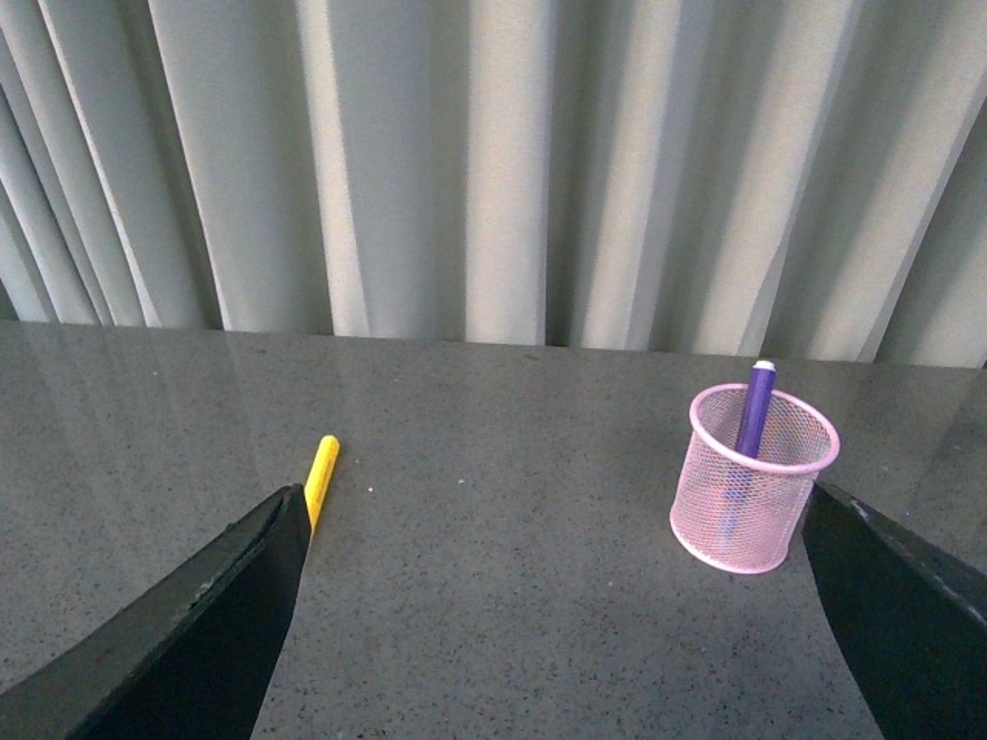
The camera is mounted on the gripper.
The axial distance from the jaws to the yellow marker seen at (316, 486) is 27 centimetres.
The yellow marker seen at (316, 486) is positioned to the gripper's left.
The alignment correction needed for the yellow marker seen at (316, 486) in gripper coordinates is 14 centimetres to the left and 22 centimetres down.
